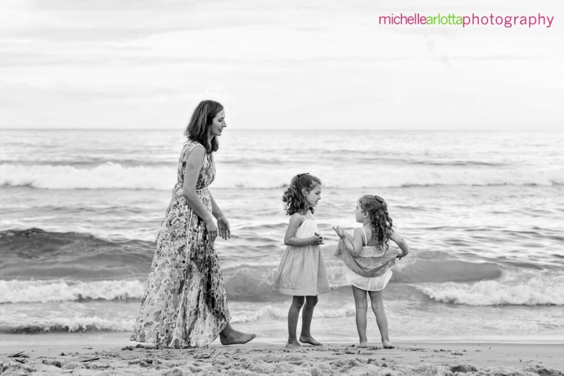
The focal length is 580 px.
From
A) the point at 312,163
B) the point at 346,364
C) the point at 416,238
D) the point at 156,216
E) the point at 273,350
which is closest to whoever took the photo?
the point at 346,364

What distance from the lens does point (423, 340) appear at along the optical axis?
529cm

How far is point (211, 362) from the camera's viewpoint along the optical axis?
3574 millimetres

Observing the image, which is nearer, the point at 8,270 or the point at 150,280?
the point at 150,280

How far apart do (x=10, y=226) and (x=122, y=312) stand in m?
5.96

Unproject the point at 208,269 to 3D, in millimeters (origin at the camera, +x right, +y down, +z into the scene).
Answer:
(-538, 599, 4227)

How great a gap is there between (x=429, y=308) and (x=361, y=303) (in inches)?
95.3

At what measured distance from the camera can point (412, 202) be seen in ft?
49.7

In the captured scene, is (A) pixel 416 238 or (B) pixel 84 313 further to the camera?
(A) pixel 416 238

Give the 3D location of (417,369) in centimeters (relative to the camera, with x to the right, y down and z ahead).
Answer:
(80, 106, 338)

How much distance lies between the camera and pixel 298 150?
31.9m

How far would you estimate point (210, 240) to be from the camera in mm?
4145

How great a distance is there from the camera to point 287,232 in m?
4.48

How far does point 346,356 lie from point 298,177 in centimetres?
138

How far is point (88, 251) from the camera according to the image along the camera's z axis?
9.17m

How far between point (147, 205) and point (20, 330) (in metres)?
8.77

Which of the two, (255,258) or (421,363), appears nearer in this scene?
(421,363)

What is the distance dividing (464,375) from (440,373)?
0.43ft

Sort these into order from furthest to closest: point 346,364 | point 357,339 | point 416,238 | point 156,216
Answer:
point 156,216 → point 416,238 → point 357,339 → point 346,364

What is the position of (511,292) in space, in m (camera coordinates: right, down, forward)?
(2.75, 1.25, 6.92)

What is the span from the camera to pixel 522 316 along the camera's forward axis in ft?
20.3

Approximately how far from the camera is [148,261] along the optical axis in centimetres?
869

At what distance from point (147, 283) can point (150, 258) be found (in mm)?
4788
